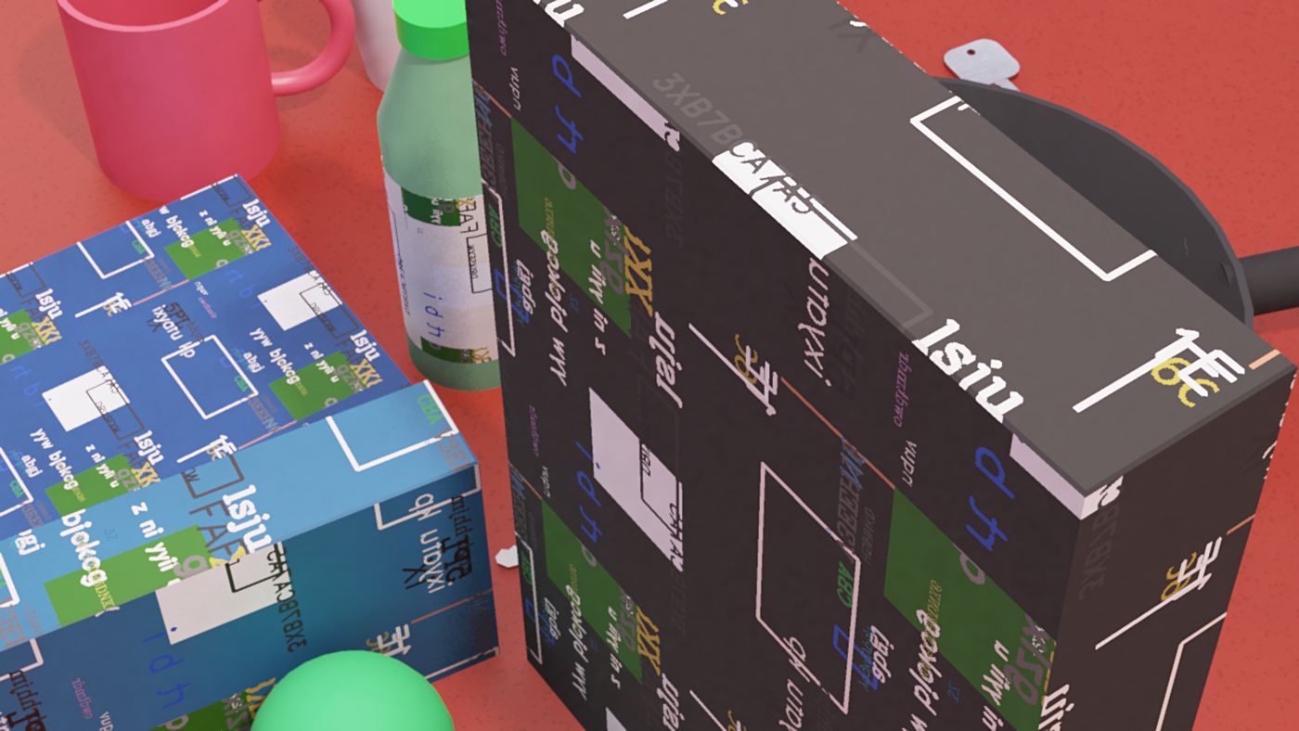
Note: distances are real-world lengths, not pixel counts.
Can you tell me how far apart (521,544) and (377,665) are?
0.058 m

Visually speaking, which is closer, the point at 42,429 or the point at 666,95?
the point at 666,95

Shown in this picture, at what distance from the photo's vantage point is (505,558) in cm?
75.4

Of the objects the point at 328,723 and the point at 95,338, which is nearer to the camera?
the point at 328,723

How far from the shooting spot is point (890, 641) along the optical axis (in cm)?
48.9

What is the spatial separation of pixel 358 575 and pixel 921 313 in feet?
0.942

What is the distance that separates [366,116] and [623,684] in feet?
1.134

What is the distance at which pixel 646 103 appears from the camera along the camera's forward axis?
1.549ft

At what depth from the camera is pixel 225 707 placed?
0.678m

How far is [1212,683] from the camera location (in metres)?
0.717

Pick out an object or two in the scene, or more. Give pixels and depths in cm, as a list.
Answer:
- key [983,64]: 92.9 cm

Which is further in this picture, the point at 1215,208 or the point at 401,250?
the point at 1215,208

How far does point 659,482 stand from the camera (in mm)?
562

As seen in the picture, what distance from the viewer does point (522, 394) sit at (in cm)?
61.7

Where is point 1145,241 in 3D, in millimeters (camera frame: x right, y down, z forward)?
(185, -46, 825)

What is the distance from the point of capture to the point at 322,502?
648 millimetres

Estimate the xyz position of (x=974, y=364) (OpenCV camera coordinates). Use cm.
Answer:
(6.1, 0.0, 41.7)

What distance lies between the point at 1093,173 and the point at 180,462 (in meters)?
0.356
